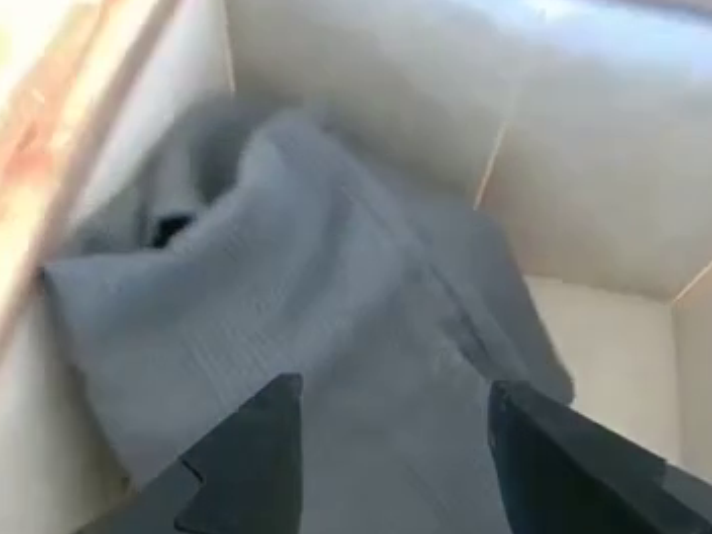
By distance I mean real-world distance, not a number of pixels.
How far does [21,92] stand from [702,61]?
450 mm

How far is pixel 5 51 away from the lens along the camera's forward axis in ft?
1.666

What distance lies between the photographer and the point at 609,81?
289 millimetres

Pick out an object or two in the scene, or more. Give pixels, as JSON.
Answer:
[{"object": "towel", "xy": [294, 312]}]

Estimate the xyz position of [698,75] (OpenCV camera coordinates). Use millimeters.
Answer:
(142, -79, 278)

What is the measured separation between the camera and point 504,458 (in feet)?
0.321

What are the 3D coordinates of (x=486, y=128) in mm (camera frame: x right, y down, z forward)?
(63, -67, 321)

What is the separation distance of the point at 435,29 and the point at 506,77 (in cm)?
3.9

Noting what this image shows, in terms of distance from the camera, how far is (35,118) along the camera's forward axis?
47.5cm

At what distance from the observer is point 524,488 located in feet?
0.293

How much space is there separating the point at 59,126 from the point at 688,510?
0.493 meters

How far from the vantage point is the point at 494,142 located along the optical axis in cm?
32.7

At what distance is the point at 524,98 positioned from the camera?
305 millimetres

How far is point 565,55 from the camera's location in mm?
285

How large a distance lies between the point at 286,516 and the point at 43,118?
0.469 metres
